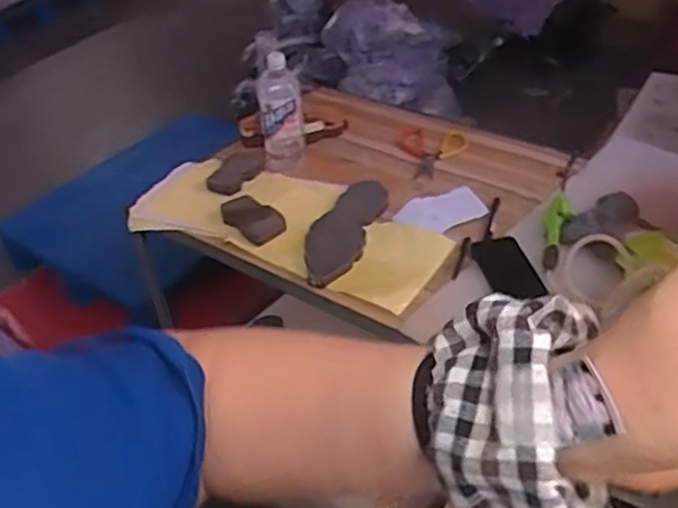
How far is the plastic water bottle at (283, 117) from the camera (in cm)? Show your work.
Edges: (274, 51), (287, 168)
True span ≈ 23.2 cm
Span in pixels = √((287 − 274)² + (168 − 51)²) = 118 px
Focal length ≈ 680 px
Depth = focal length × true span ÷ span in pixels = 680 × 23.2 ÷ 118 = 133.7 cm
